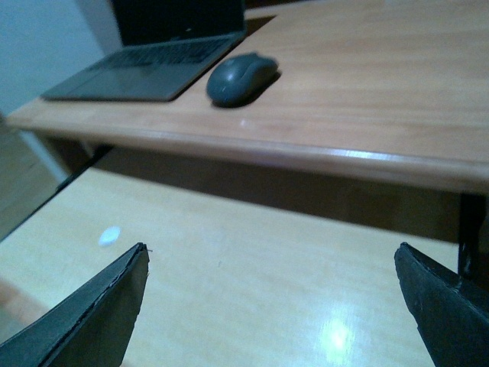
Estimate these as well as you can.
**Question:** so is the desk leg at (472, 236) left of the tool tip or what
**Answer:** no

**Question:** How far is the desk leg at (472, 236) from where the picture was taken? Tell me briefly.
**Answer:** Depth: 24 cm.

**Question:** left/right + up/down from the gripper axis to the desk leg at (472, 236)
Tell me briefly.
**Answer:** Go 17 cm to the right and 8 cm down.

